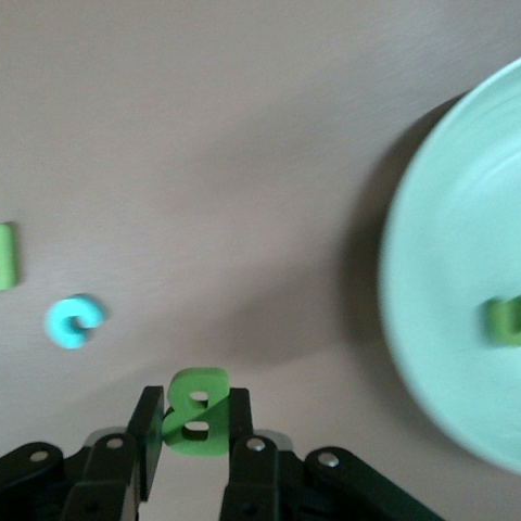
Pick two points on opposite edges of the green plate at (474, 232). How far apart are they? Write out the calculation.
Physical size ~ 15.8 cm
Edges: (472, 91), (472, 450)
Size in the image = 450 - 91 = 359 px
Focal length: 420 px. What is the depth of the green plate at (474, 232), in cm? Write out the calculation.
Depth = focal length * physical size / size in the image = 420 * 15.8 / 359 = 18.5 cm
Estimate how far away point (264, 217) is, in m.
0.207
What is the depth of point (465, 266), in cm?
20.3
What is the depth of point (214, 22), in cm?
19.7
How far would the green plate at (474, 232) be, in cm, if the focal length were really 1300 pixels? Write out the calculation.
Depth = focal length * physical size / size in the image = 1300 * 15.8 / 359 = 57.2 cm
